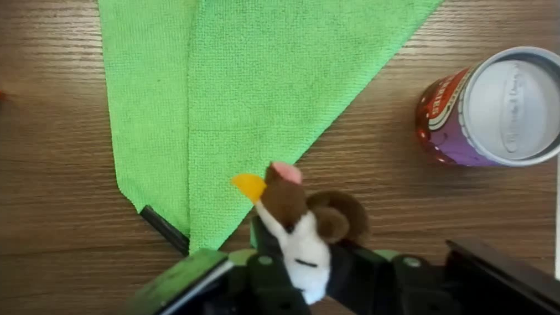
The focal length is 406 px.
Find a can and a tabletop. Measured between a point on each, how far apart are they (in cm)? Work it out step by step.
Can: pixel (499, 108), depth ~ 24.0 cm
Tabletop: pixel (52, 167), depth ~ 28.6 cm
Difference in the image plane ~ 28.5 cm
Depth difference = 28.6 - 24.0 = 4.6 cm
Straight-line distance = sqrt(difference in the image plane**2 + depth difference**2) = sqrt(28.5**2 + 4.6**2) = 28.9 cm
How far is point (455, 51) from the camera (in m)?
0.28
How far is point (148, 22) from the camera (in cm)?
27.7
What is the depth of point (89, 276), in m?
0.29
